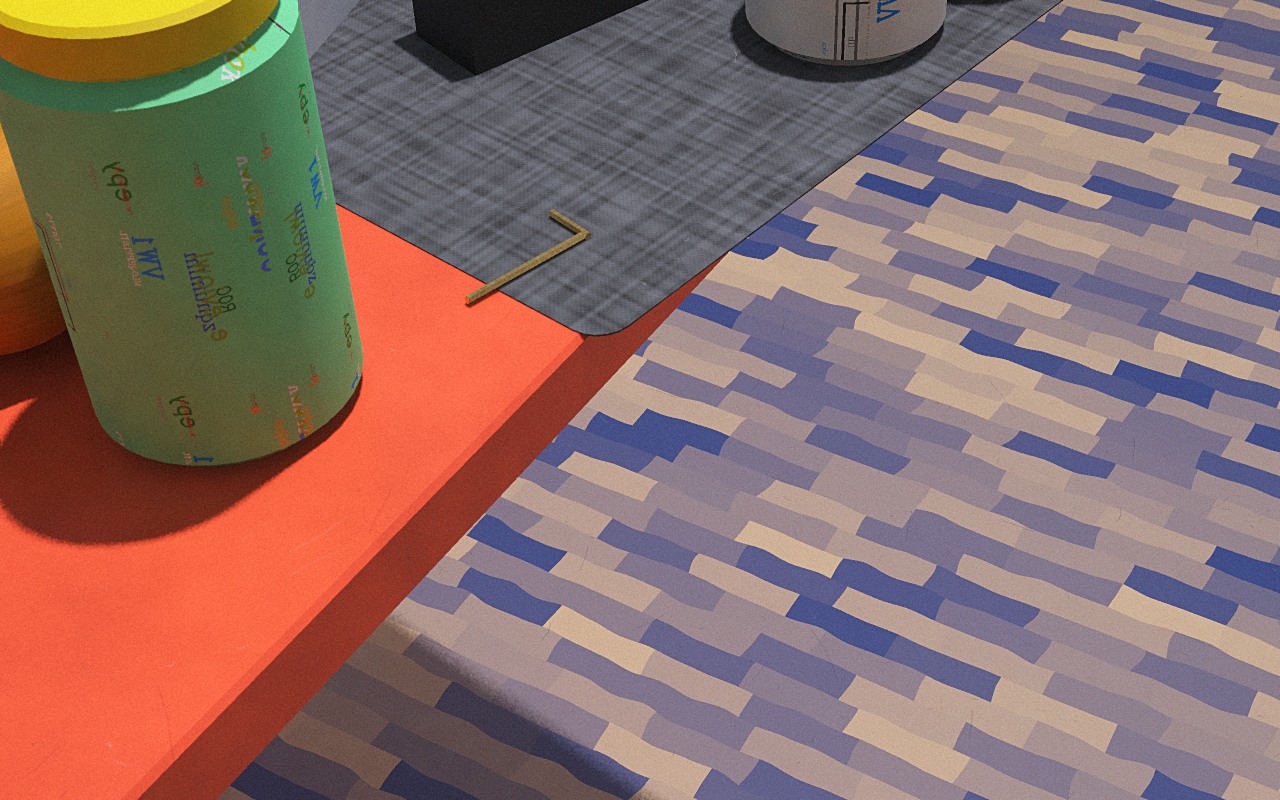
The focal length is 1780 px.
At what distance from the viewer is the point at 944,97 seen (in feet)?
6.817

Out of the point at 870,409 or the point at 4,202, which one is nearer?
the point at 4,202

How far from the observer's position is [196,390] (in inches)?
19.23

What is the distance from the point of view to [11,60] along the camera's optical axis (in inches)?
17.08

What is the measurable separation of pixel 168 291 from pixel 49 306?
0.083m

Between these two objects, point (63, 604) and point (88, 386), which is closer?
point (63, 604)

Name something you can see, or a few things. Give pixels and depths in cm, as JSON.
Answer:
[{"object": "hex key", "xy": [536, 260], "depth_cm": 57.8}]

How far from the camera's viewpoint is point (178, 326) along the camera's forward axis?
473mm

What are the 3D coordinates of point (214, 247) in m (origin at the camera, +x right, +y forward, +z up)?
(-0.110, 0.461, 0.039)

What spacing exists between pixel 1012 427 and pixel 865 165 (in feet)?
1.463

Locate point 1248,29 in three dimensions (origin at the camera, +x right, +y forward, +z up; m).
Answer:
(0.738, 2.164, 0.450)

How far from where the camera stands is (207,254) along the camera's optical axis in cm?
46.1

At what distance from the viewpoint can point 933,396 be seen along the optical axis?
168.8cm

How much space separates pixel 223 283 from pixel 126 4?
0.077m

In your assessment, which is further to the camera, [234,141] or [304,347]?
[304,347]

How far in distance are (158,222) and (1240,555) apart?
125.5 cm

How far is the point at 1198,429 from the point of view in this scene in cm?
163.9

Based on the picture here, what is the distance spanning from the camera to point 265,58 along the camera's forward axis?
1.457ft
